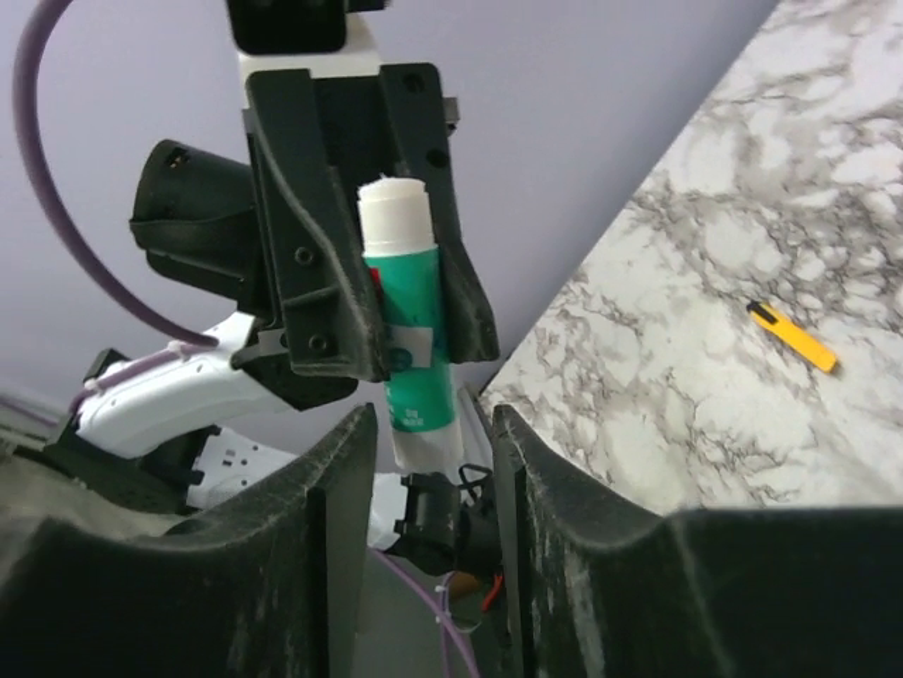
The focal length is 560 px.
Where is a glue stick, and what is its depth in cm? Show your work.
Position in the image: (397, 222)
Opposite edges: (391, 178), (429, 470)
Apparent size = √((429 - 391)² + (470 - 178)²) = 294 px
Physical size ≈ 7.6 cm
Depth = focal length · physical size / apparent size = 560 · 7.6 / 294 = 14.5 cm
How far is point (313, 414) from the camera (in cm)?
83.2
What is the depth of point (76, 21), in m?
0.542
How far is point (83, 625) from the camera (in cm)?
3.6
